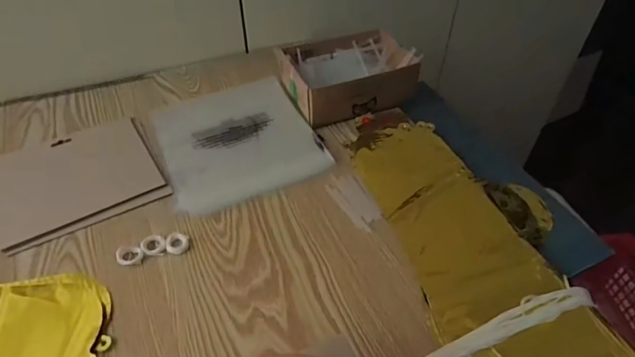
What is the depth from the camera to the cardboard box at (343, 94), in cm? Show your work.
Edge pixels: (287, 89), (420, 64)
True span across the view: about 21.2 cm
Span in pixels = sqrt((420 - 287)^2 + (89 - 64)^2) = 135 px
Focal length: about 430 px
Distance = focal length * true span / span in pixels = 430 * 21.2 / 135 = 67.5 cm
